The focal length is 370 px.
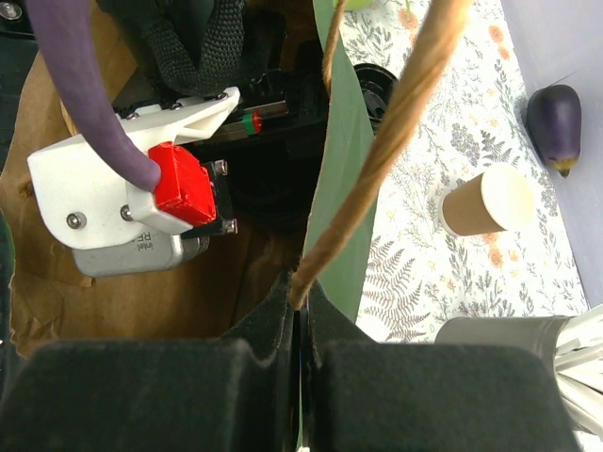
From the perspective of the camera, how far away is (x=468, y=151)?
22.58 inches

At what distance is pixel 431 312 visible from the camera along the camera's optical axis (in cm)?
47.9

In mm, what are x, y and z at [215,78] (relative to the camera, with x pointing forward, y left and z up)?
(148, 35, 61)

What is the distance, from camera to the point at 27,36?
371 mm

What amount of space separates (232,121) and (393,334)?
0.371 meters

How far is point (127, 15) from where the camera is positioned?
0.460 ft

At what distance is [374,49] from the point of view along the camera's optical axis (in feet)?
1.796

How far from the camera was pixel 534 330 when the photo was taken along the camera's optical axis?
0.361 m

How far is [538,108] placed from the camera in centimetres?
60.2

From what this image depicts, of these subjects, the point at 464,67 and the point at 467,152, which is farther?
the point at 464,67

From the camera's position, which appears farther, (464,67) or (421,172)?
(464,67)

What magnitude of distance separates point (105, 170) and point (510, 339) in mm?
404

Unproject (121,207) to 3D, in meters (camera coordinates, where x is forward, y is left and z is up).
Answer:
(0.114, 0.056, 0.007)

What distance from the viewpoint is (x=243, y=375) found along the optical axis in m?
0.037

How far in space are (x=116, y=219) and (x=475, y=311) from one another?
0.505 meters

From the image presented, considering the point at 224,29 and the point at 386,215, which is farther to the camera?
the point at 386,215

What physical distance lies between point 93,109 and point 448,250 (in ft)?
1.675

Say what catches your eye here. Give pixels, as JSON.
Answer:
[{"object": "twine handle", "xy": [397, 141]}]
